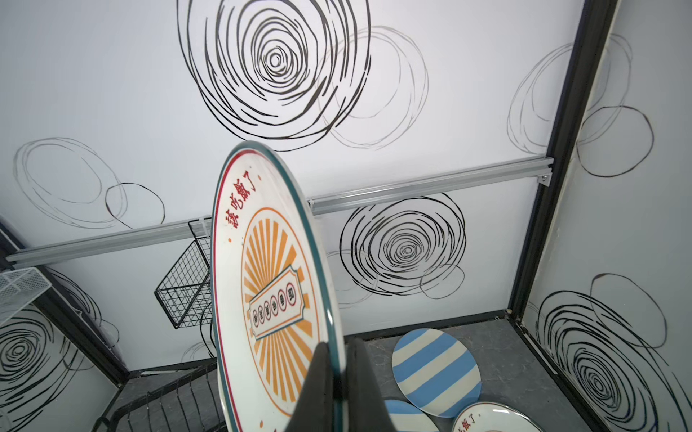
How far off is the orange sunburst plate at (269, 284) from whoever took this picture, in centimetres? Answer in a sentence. In camera coordinates, the orange sunburst plate at (269, 284) has a depth of 16 cm.
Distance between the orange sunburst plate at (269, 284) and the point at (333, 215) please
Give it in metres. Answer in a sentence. Between the orange sunburst plate at (269, 284) and the point at (333, 215), the distance is 0.42 m.
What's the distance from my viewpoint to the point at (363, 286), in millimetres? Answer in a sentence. The estimated depth of the point at (363, 286) from the camera is 682 mm.
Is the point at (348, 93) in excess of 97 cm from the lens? No.
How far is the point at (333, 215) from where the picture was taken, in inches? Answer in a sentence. The range from the camera to the point at (333, 215) is 23 in.
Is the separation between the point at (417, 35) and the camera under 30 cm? No.
